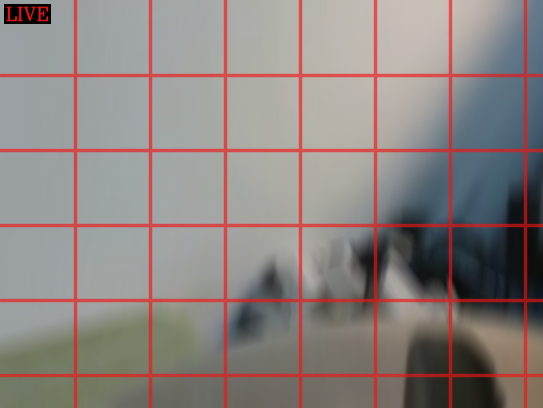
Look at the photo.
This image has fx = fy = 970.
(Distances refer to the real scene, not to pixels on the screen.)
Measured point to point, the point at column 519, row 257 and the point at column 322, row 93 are 32 in apart.
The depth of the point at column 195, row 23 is 26 in.
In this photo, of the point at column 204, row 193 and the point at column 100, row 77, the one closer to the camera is the point at column 100, row 77.
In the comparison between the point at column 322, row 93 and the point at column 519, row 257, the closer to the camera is the point at column 322, row 93.
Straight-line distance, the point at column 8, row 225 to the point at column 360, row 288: 21 in.
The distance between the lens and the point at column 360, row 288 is 42 in.
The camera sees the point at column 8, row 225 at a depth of 24 in.
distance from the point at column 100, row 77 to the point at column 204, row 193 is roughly 9 in
